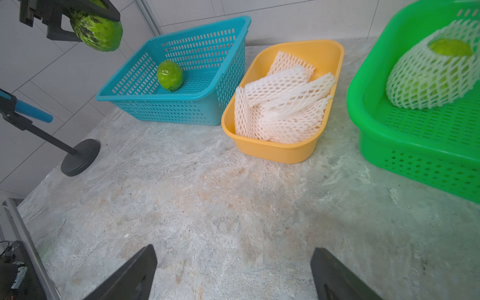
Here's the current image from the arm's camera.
From the wrist camera, does the small yellow tray located at (322, 52) show up left or right of the gripper? Answer: Right.
How far ahead along the tool axis is the small yellow tray located at (322, 52) from the TCP? Use inches. Answer: 12.7 inches.
Compute the up-down displacement of the small yellow tray located at (322, 52) from the gripper's pointing axis in the gripper's own frame. Use inches. Answer: Up: 4.5 inches.
